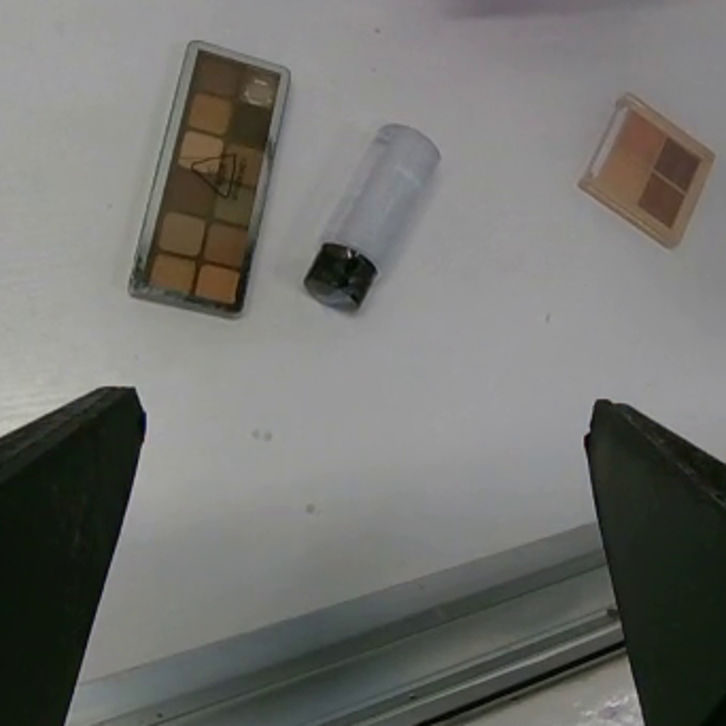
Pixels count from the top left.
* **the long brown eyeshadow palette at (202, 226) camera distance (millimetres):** 387
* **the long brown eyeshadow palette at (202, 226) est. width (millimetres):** 51
